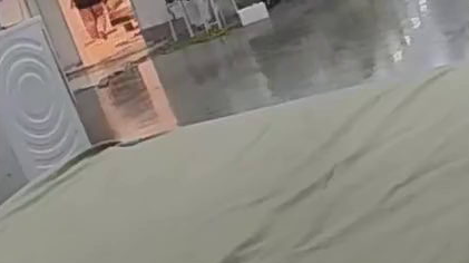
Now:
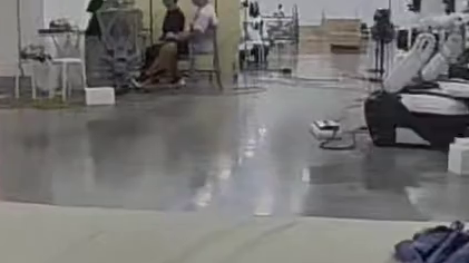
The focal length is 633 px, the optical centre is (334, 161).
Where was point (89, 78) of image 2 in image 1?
[238, 1]
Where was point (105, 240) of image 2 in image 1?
[275, 131]
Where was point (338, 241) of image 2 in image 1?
out of view
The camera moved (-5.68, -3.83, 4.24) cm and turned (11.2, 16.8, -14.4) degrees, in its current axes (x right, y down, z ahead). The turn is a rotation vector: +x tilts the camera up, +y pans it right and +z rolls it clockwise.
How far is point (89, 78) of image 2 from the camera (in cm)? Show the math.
In image 1: (238, 1)
Lens distortion: too large to triangulate
Depth ≈ 674.4 cm
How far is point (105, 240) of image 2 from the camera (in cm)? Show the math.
In image 1: (275, 131)
Lens distortion: too large to triangulate
Depth ≈ 103.6 cm
